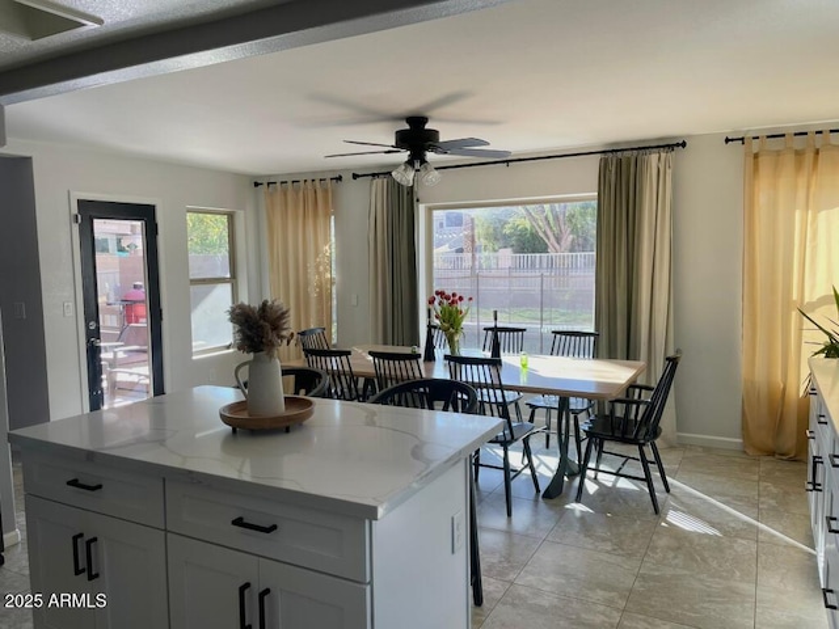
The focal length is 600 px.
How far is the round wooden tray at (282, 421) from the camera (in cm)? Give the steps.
Edge pixels: (220, 419), (313, 410)
Actual size ≈ 30.7 cm
Size in pixels = √((313 − 220)² + (419 − 410)²) = 93 px
Depth = focal length × actual size ÷ size in pixels = 600 × 30.7 ÷ 93 = 198.1 cm
